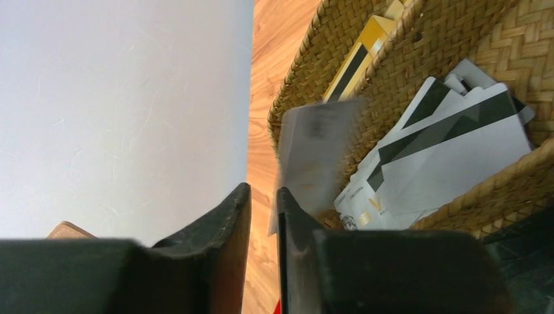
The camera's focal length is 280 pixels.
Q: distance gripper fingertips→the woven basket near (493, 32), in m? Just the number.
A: 0.152
